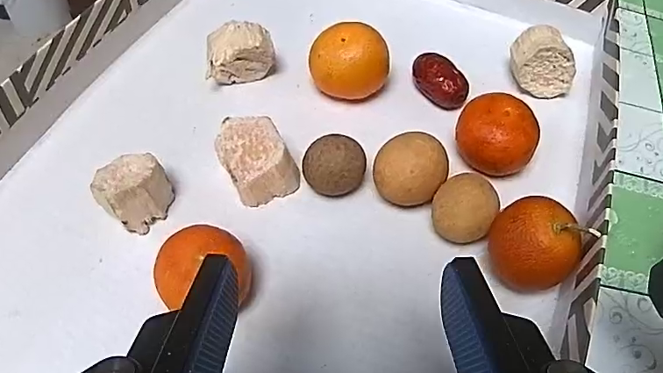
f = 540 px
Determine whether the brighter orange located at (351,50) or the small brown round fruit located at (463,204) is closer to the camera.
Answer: The small brown round fruit
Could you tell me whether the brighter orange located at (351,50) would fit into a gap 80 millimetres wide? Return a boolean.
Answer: True
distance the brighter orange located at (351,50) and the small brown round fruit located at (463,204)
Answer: 3.1 inches
